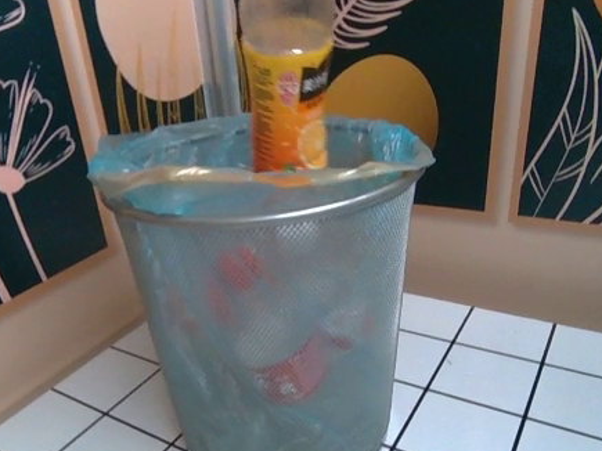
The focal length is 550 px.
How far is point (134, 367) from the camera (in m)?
0.694
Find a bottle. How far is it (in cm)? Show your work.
Location: (285, 6)
Edges: (245, 61), (328, 61)
Size in the image = 328 - 245 = 83 px
Actual size: about 5.4 cm
Distance = focal length * actual size / size in the image = 550 * 5.4 / 83 = 35.8 cm
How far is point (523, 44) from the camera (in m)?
0.634
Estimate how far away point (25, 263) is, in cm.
66.0
